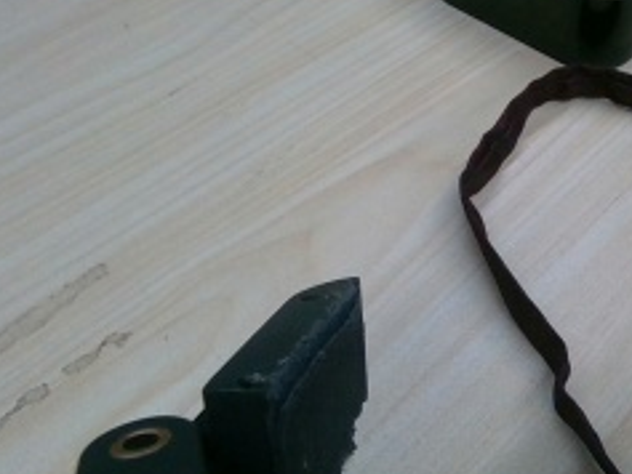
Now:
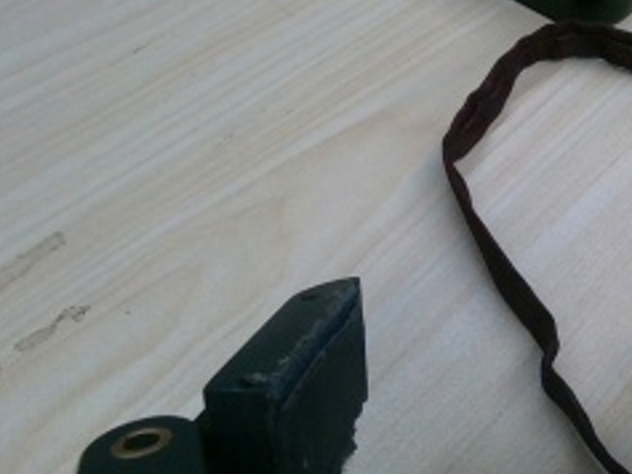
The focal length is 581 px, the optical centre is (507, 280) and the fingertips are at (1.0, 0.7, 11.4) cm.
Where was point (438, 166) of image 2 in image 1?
[455, 200]
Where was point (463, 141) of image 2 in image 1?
[478, 177]
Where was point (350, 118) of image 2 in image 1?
[373, 155]
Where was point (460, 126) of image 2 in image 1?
[475, 163]
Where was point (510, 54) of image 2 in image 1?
[522, 95]
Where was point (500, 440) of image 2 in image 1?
[515, 459]
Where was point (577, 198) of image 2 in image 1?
[586, 230]
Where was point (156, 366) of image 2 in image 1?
[193, 388]
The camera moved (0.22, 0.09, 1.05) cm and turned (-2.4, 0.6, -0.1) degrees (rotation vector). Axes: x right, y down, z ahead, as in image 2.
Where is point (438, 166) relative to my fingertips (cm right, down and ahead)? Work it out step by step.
Match in image 1: (455, 200)
Lens distortion: small
Corrected for the turn = (455, 200) rotated by (2.4, -0.6, 0.1) degrees = (449, 175)
Shift in x = 449 − 438 = 11 px
Pixels from centre = 449 − 507 = -58 px
Depth = (focal length × move right − pixels from centre × move ahead) ÷ shift = (581 × 0.22 − (-58) × 1.05) ÷ 11 = (127.82 − (-60.9)) ÷ 11 = 188.72 ÷ 11 = 17.2 cm
Right of the camera = (x − centre x) × depth ÷ focal length = (438 − 507) × 17.2 ÷ 581 = -2.0 cm
Down from the camera = (y − centre y) × depth ÷ focal length = (166 − 280) × 17.2 ÷ 581 = -3.4 cm
Offset = (right, down, depth) − fingertips = (-2.0, -3.4, 17.2) − (1.0, 0.7, 11.4) = (-3.0, -4.1, 5.8) cm
Would closing now pinch that exact spot? no
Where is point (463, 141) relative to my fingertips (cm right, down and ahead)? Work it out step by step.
Match in image 1: (478, 177)
Lens distortion: small
Corrected for the turn = (478, 177) rotated by (2.4, -0.6, 0.1) degrees = (472, 152)
Shift in y = 152 − 141 = 11 px
Pixels from centre = 152 − 280 = -128 px
Depth = (focal length × move down − pixels from centre × move ahead) ÷ shift = (581 × 0.09 − (-128) × 1.05) ÷ 11 = (52.29 − (-134.4)) ÷ 11 = 186.69 ÷ 11 = 17.0 cm
Right of the camera = (x − centre x) × depth ÷ focal length = (463 − 507) × 17.0 ÷ 581 = -1.3 cm
Down from the camera = (y − centre y) × depth ÷ focal length = (141 − 280) × 17.0 ÷ 581 = -4.1 cm
Offset = (right, down, depth) − fingertips = (-1.3, -4.1, 17.0) − (1.0, 0.7, 11.4) = (-2.3, -4.8, 5.6) cm
Would closing now pinch that exact spot? no
